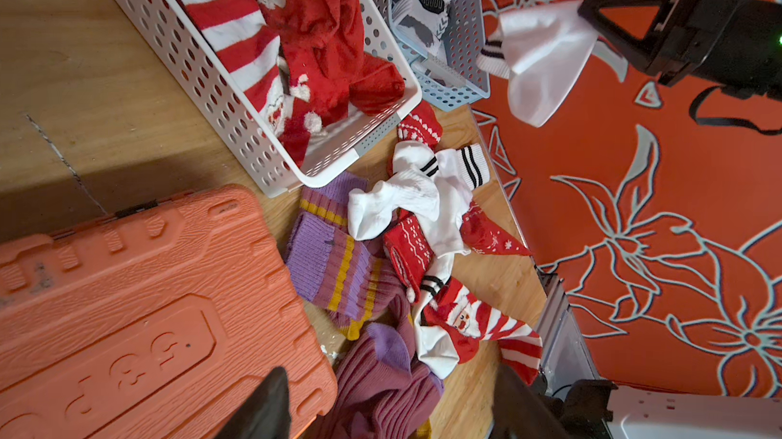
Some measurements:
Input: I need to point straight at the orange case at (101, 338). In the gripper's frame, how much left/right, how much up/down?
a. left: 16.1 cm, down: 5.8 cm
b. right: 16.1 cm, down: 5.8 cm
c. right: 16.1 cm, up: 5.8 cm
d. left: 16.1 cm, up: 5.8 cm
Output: a
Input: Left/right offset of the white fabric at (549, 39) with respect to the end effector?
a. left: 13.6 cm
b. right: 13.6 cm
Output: b
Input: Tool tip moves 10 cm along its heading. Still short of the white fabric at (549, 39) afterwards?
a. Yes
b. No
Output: a
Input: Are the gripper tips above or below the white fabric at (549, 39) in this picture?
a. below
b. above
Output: a
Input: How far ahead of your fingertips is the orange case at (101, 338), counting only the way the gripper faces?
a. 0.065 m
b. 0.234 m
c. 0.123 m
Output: a
